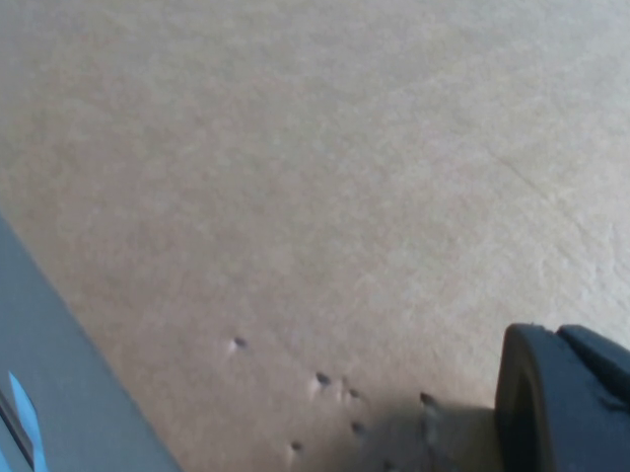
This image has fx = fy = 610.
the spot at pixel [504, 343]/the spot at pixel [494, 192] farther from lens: The spot at pixel [494, 192]
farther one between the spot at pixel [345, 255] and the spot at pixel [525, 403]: The spot at pixel [345, 255]
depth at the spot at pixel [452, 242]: 14 centimeters
